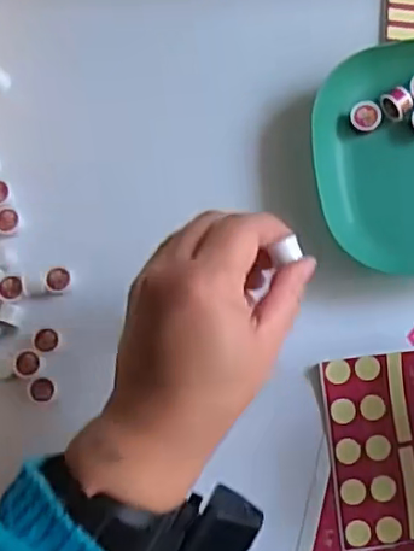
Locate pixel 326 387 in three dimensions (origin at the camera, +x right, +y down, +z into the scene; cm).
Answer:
(6.8, 6.4, 39.4)

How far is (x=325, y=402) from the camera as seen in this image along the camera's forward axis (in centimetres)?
39.3

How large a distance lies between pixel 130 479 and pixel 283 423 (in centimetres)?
12.9

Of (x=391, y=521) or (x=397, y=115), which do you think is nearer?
(x=391, y=521)

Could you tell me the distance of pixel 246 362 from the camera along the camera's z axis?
1.001ft

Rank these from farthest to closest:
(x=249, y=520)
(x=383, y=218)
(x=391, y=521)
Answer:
(x=383, y=218)
(x=391, y=521)
(x=249, y=520)

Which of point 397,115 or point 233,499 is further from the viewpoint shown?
point 397,115

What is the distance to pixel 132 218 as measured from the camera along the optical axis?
18.03 inches

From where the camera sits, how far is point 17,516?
29.7 cm

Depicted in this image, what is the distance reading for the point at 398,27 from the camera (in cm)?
43.9

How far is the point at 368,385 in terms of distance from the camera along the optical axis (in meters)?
0.39

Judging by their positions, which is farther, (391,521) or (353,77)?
(353,77)

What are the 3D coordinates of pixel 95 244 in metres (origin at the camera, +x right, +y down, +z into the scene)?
(-0.065, -0.018, 0.440)

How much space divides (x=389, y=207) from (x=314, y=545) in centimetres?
19.9

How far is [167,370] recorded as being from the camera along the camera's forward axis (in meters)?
0.30

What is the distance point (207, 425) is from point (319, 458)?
114mm

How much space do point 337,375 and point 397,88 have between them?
0.17 meters

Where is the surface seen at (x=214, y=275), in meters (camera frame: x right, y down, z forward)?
(0.004, 0.000, 0.302)

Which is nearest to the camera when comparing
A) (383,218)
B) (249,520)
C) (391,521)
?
(249,520)

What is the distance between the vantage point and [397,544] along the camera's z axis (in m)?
0.36

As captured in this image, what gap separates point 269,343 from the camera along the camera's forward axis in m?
0.32

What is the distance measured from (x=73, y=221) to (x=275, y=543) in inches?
8.94

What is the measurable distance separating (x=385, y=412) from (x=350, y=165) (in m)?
0.15
